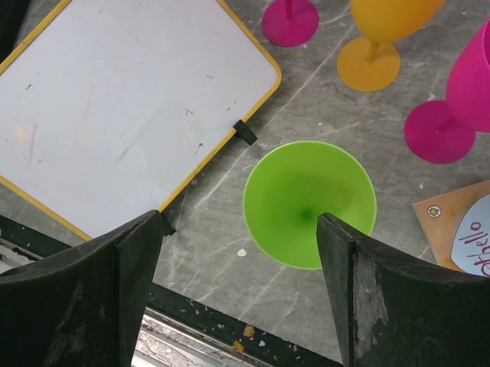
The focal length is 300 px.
To drop the whiteboard at pixel column 126, row 95 out of the shot soonest, which way should the camera pan, right or left?
right

To move the whiteboard at pixel column 126, row 95 off the picture by the shortest route, should it be slid right or left?
left

